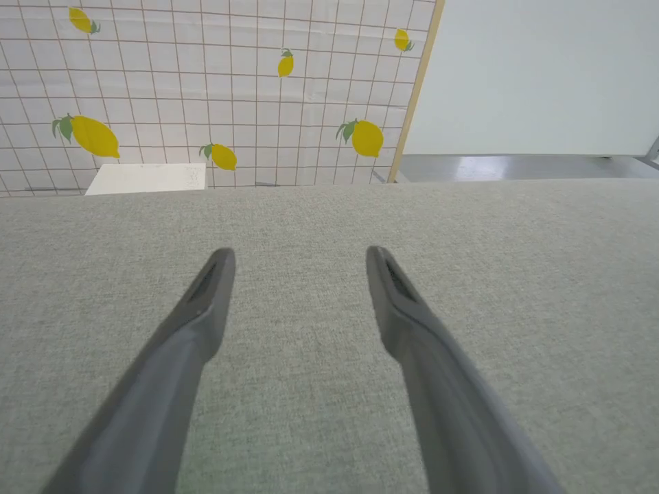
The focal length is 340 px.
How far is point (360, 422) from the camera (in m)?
0.129
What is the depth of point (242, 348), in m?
0.152
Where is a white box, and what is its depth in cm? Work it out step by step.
Location: (147, 179)
Edge pixels: (93, 180), (205, 174)
Span in pixels = √((205 − 93)² + (180 − 174)²) = 112 px
Real span ≈ 22.5 cm
Depth = focal length × real span / span in pixels = 340 × 22.5 / 112 = 68.3 cm
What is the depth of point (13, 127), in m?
0.656
